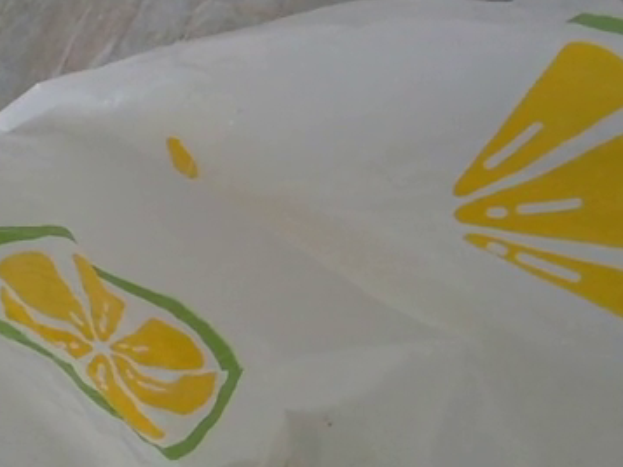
Input: How far off is point (9, 13) from whoever took this picture? I need it in inches. A rough figure will do. Digits only.
Output: 21
Input: What is the depth value of point (51, 33)? I need it in inches. A rough figure will do. Digits only.
Output: 19
Input: Between point (58, 14) and point (173, 13), which is at greater depth?
Output: point (58, 14)
Input: What's the straight distance from point (75, 51) over to point (173, 13)? I need it in inches. A rough figure will do. Digits only.
Output: 4
Input: Of point (75, 51) and point (215, 27), which is a longer way from the camera?
Output: point (75, 51)
